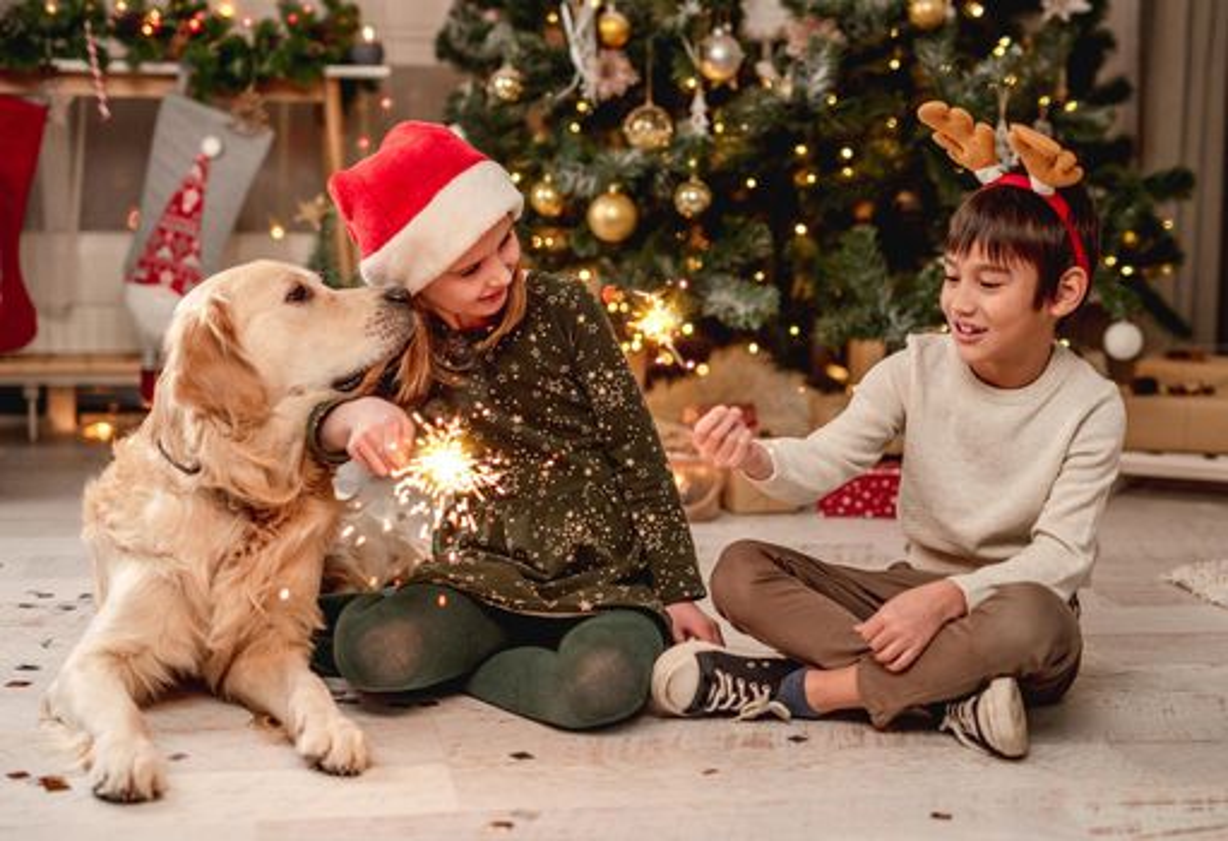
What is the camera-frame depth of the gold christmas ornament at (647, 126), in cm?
373.4
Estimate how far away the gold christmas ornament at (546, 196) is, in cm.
381.3
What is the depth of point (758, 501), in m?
3.63
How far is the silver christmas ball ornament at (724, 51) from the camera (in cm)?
372.1
